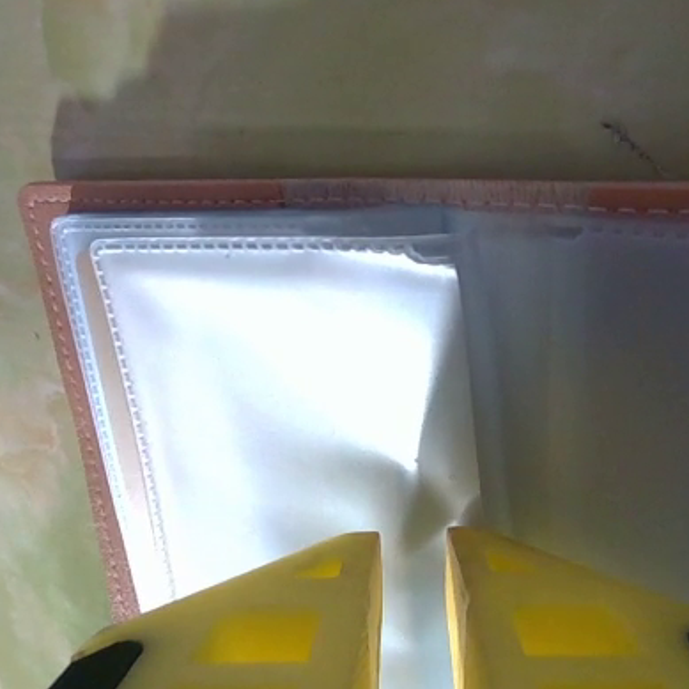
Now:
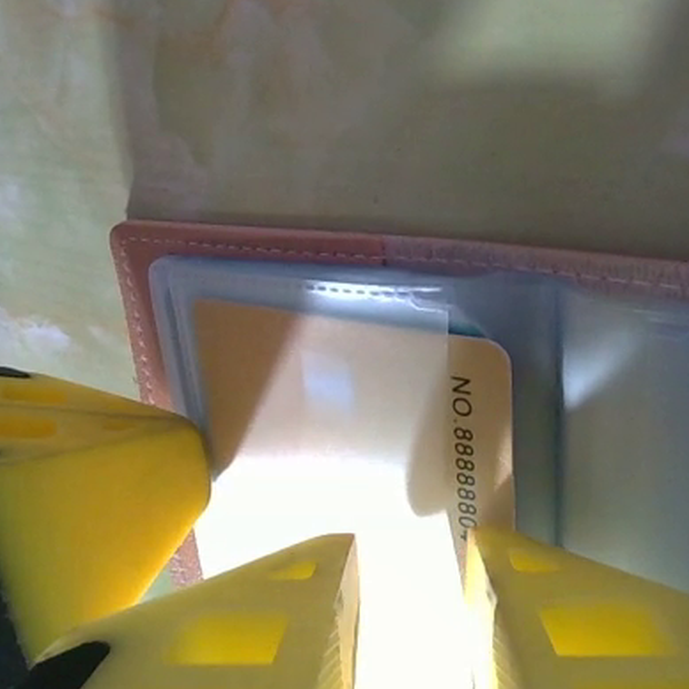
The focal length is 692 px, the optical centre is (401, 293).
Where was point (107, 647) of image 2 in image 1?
on the gripper
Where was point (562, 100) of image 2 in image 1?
[395, 23]
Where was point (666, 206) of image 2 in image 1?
[489, 120]
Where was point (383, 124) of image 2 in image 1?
[244, 59]
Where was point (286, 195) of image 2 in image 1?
[163, 135]
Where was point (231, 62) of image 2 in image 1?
[110, 7]
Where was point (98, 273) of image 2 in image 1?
[0, 228]
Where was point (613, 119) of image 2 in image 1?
[439, 39]
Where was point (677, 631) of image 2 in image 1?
on the gripper
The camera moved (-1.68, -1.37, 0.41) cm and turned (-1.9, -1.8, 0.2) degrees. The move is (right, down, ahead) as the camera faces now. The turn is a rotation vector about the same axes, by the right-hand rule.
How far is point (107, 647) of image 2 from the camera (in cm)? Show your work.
Match in image 1: it moves with the camera, so can't triangulate
Depth by eye ~ 6.3 cm
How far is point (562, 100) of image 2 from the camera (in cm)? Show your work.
Match in image 1: (395, 23)
Lens distortion: small
Corrected for the turn = (395, 23) rotated by (1.9, 1.8, -0.2) degrees = (416, -4)
Shift in x = 416 - 562 = -146 px
Pixels from centre = 416 - 401 = 15 px
Depth = (focal length * move right - pixels from centre * move ahead) / shift = (692 * (-1.68) - 15 * 0.41) / (-146) = (-1162.56 - 6.15) / (-146) = -1168.71 / (-146) = 8.0 cm
